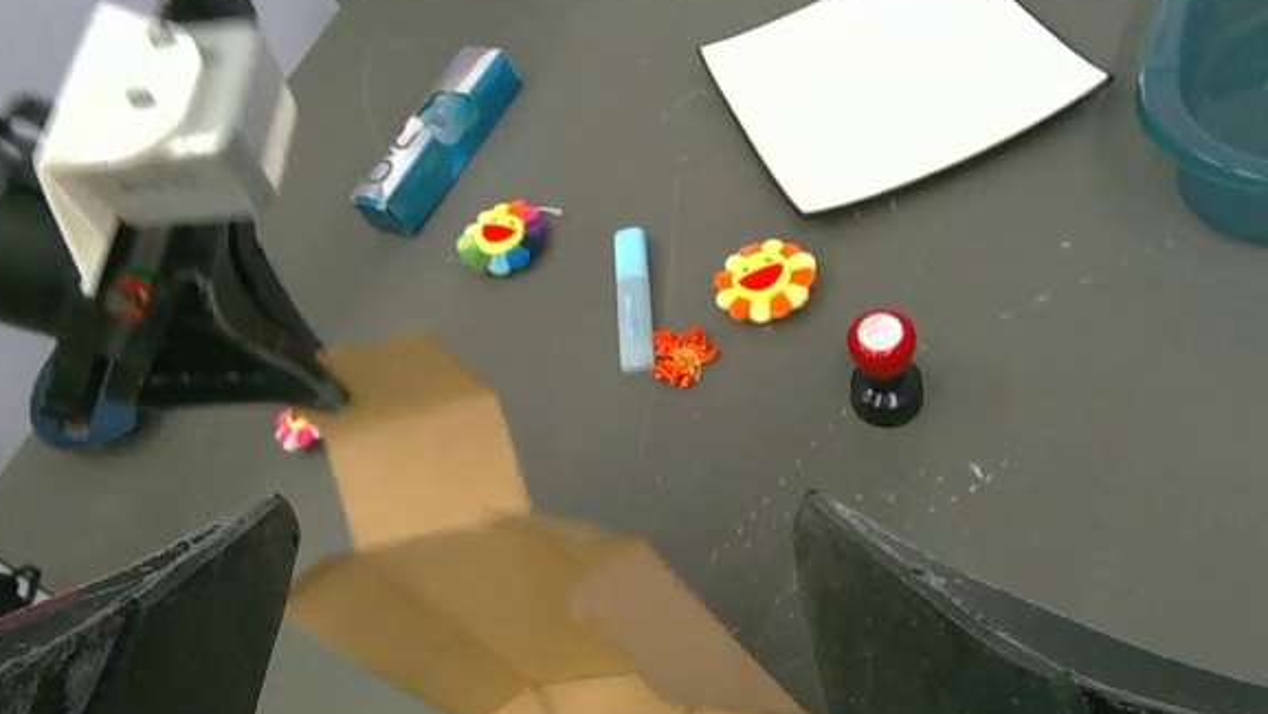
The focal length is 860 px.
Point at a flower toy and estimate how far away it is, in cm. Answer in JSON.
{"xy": [768, 277], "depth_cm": 57.1}
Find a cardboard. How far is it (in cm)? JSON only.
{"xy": [548, 631], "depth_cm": 41.0}
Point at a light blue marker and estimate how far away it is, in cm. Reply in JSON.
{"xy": [631, 244], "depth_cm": 62.9}
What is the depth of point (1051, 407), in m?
0.48
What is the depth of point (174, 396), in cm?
31.1
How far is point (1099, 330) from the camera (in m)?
0.50
